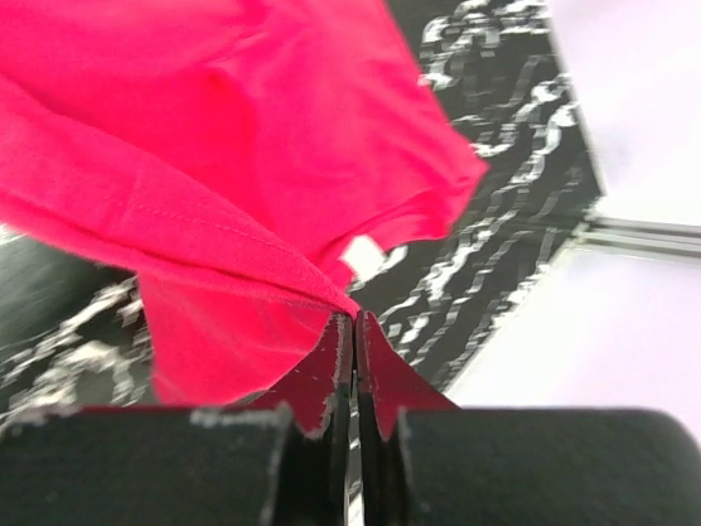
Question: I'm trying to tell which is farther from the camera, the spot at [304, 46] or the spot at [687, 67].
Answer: The spot at [687, 67]

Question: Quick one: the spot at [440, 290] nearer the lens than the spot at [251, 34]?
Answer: No

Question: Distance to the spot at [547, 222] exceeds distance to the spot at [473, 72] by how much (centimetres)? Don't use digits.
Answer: Nine centimetres

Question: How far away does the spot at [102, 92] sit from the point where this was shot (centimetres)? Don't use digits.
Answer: Twenty-nine centimetres

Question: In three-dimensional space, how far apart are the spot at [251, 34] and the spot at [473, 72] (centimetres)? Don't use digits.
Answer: Twenty-one centimetres

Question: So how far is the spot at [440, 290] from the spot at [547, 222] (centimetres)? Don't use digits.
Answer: Sixteen centimetres

